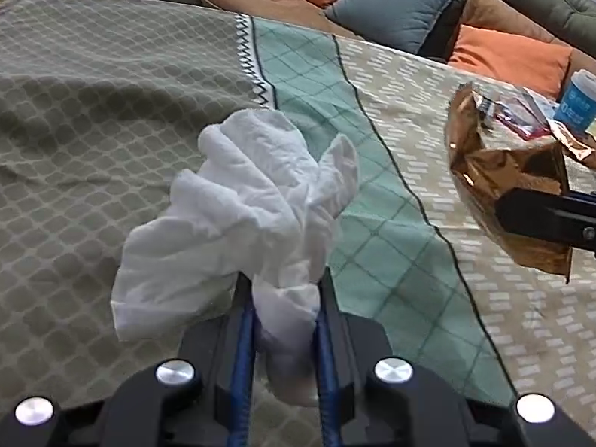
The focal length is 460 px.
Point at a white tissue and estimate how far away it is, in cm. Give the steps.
Position in the image: (262, 207)
Edges: (163, 214), (326, 264)
Span in pixels = sqrt((326 - 163)**2 + (264 - 214)**2) = 170 px
Physical span ~ 4.2 cm
Distance from the camera = focal length * physical span / span in pixels = 460 * 4.2 / 170 = 11.4 cm
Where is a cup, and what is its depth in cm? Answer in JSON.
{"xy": [584, 98], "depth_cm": 46.3}
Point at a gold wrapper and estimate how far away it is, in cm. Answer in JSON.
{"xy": [492, 163], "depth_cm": 17.9}
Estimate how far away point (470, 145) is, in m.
0.185
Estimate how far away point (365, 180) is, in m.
0.263
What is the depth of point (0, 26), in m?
0.273
